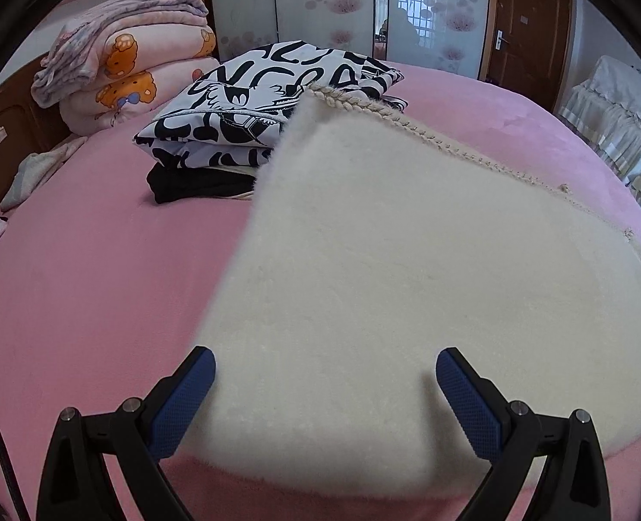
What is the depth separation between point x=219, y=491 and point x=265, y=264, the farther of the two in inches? 2.9 inches
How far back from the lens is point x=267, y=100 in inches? 9.8 inches
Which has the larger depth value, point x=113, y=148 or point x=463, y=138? Point x=113, y=148
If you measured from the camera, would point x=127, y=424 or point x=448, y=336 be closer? Point x=127, y=424
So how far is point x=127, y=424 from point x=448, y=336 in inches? 6.3 inches
